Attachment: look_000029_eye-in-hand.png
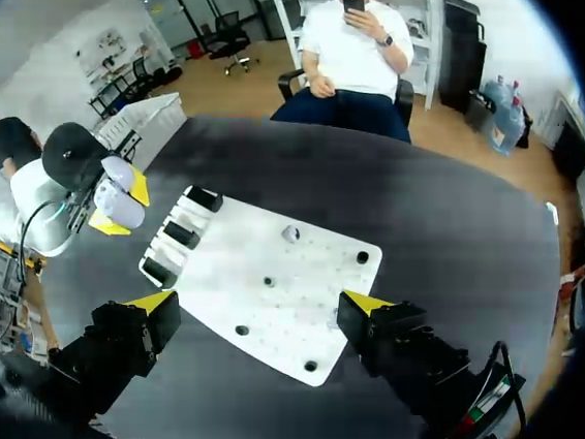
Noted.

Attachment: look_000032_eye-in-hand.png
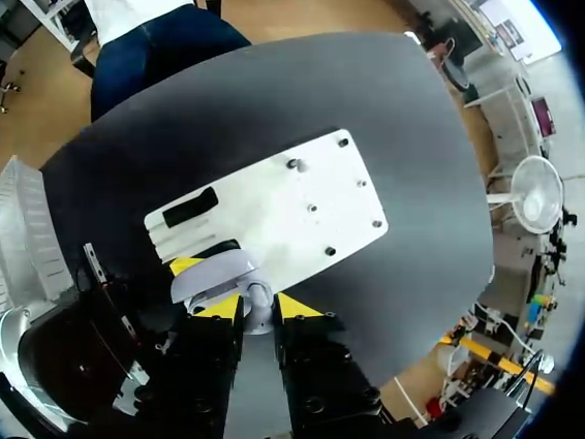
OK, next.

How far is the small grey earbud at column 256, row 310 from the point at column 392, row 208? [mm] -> Estimated: 275 mm.
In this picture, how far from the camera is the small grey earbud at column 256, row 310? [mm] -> Around 108 mm.
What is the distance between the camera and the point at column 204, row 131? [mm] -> Looks like 250 mm.
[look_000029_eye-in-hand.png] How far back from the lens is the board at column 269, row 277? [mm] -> I'd estimate 221 mm.
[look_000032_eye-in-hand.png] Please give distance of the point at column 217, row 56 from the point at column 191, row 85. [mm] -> Looks like 64 mm.
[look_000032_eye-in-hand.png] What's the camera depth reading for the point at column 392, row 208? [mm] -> About 312 mm.
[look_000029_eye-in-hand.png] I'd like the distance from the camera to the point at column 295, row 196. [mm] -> The camera is 286 mm from the point at column 295, row 196.
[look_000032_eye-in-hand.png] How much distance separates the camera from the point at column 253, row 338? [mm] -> Around 271 mm.
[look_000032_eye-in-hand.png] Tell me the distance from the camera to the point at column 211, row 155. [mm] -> It's about 253 mm away.
